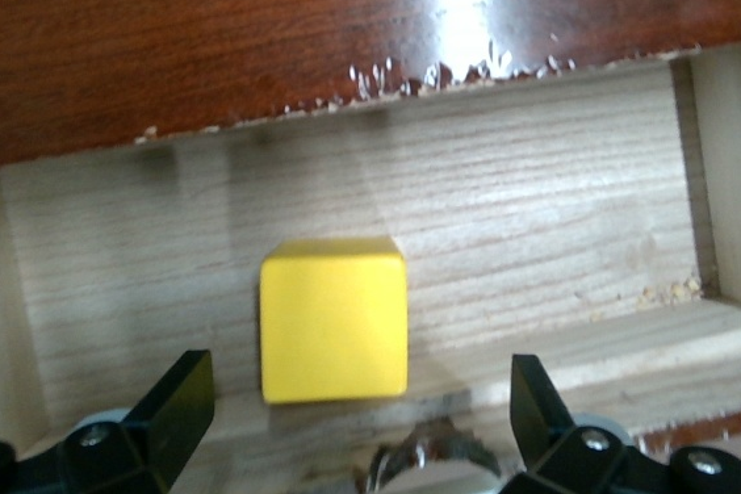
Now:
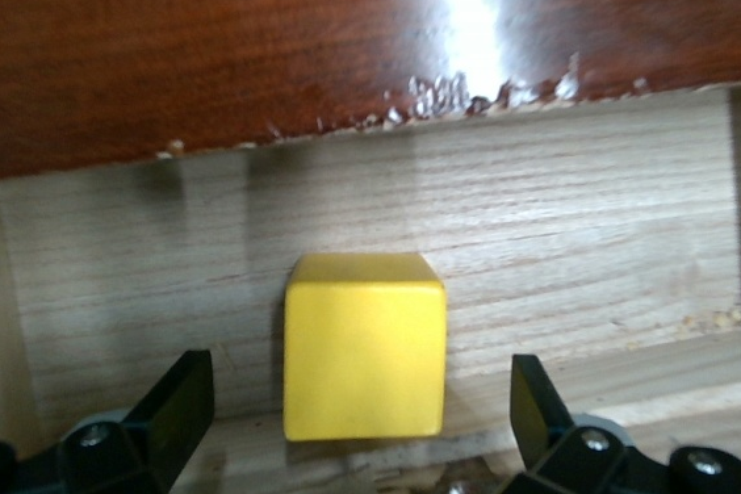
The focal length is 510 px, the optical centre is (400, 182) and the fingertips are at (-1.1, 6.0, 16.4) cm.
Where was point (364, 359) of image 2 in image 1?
[333, 327]
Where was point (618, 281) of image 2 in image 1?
[578, 257]
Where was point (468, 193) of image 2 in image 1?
[433, 179]
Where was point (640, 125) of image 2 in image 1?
[591, 110]
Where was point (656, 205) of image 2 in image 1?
[610, 184]
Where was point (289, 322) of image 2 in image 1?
[264, 294]
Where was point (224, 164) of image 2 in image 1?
[208, 161]
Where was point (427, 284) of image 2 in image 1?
[388, 256]
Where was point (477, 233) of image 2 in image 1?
[443, 216]
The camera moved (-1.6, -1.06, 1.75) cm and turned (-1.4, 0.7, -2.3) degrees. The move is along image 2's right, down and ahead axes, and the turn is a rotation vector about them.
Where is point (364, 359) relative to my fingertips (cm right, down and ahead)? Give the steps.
Match in image 1: (333, 327)
Lens distortion: small
Corrected for the turn = (333, 327) rotated by (1.4, -0.7, 2.3) degrees = (322, 311)
Parallax in y = 311 - 359 = -48 px
Pixels from centre = 311 - 182 = 129 px
Depth = (focal length * move down - pixels from centre * move ahead) / parallax = (510 * (-1.06) - 129 * 1.75) / (-48) = (-540.6 - 225.75) / (-48) = -766.35 / (-48) = 16.0 cm
Right of the camera = (x - centre x) * depth / focal length = (364 - 400) * 16.0 / 510 = -1.1 cm
Down from the camera = (y - centre y) * depth / focal length = (359 - 182) * 16.0 / 510 = 5.6 cm
Offset = (right, down, depth) - fingertips = (-1.1, 5.6, 16.0) - (-1.1, 6.0, 16.4) = (0.0, -0.4, -0.4) cm
Between the fingers? yes
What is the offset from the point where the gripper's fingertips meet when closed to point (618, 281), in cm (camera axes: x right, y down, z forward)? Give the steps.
Match in image 1: (578, 257)
Lens distortion: small
Corrected for the turn = (578, 257) rotated by (1.4, -0.7, 2.3) degrees = (568, 251)
Parallax in x = 568 - 618 = -50 px
Pixels from centre = 568 - 400 = 168 px
Depth = (focal length * move right - pixels from centre * move ahead) / parallax = (510 * (-1.6) - 168 * 1.75) / (-50) = (-816 - 294) / (-50) = -1110 / (-50) = 22.2 cm
Right of the camera = (x - centre x) * depth / focal length = (618 - 400) * 22.2 / 510 = 9.5 cm
Down from the camera = (y - centre y) * depth / focal length = (281 - 182) * 22.2 / 510 = 4.3 cm
Offset = (right, down, depth) - fingertips = (9.5, 4.3, 22.2) - (-1.1, 6.0, 16.4) = (10.6, -1.7, 5.8) cm
Between the fingers? no
